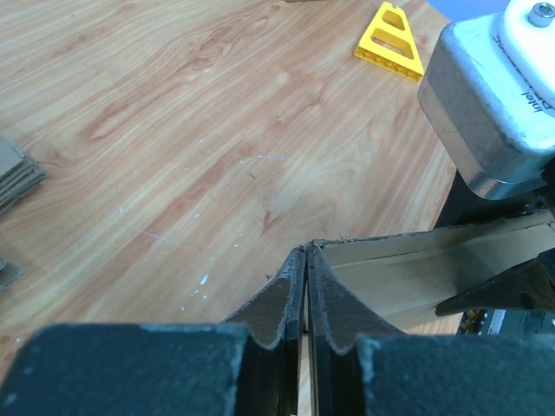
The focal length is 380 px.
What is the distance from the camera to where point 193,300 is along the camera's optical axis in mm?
284

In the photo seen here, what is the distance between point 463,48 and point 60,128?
31.7 cm

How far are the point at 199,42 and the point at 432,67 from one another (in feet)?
1.17

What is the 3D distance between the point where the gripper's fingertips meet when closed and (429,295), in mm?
82

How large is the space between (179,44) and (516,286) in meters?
0.37

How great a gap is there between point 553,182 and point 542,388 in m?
0.07

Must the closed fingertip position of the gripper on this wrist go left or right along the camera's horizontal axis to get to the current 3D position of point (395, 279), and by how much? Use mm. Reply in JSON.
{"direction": "right", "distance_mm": 49}

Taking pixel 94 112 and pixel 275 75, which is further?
pixel 275 75

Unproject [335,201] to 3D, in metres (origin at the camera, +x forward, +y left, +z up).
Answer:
(0.362, -0.056, 0.006)

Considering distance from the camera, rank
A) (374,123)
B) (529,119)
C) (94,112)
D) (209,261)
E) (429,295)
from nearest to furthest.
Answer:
(529,119), (429,295), (209,261), (94,112), (374,123)

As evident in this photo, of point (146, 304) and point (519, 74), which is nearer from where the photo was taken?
point (519, 74)

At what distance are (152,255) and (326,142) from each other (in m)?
0.20

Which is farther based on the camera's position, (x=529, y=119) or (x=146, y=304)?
(x=146, y=304)

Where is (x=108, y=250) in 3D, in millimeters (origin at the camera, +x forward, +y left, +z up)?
(283, 122, -31)

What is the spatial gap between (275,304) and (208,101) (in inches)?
12.37

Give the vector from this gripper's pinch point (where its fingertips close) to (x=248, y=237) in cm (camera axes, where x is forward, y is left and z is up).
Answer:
(17.1, 3.6, -0.6)

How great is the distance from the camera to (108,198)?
300 millimetres

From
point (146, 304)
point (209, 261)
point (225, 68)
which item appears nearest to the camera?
point (146, 304)

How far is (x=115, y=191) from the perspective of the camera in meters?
0.30

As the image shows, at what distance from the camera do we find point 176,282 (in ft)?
0.94

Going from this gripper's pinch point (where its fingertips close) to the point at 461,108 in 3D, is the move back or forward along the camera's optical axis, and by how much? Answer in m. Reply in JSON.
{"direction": "back", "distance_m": 0.062}

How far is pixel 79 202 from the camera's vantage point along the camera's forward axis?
0.958ft

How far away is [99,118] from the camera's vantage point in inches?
12.91

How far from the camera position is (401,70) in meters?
0.48

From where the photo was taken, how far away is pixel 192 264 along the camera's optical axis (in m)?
0.29

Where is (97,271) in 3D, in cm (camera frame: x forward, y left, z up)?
(27.4, 12.6, -4.5)

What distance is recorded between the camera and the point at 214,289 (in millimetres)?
292
